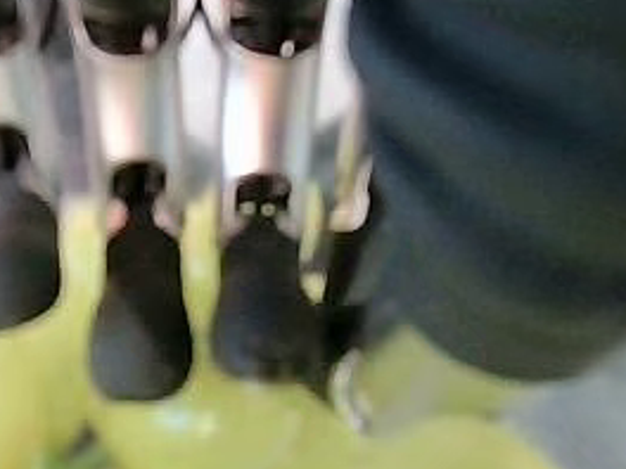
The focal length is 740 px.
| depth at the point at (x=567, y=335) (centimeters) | 7 |
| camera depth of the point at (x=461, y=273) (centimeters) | 7 |
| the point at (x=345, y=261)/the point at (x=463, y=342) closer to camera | point at (x=463, y=342) |
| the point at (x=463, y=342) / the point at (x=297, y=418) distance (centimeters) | 3 |
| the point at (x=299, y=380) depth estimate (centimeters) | 9 |
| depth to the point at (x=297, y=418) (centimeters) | 10 |
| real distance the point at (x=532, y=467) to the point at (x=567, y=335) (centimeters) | 4 |
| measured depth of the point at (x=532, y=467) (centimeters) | 10 |
